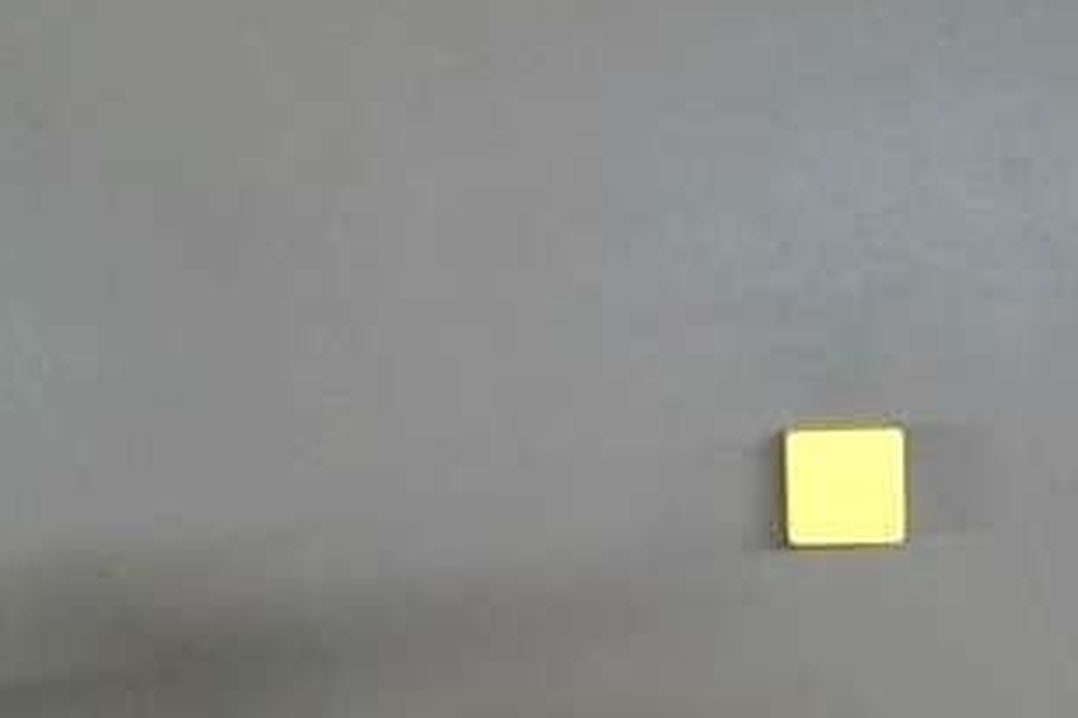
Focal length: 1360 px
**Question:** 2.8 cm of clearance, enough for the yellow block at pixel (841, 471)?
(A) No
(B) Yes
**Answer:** A

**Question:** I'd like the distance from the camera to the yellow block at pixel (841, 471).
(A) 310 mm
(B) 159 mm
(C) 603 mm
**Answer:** C

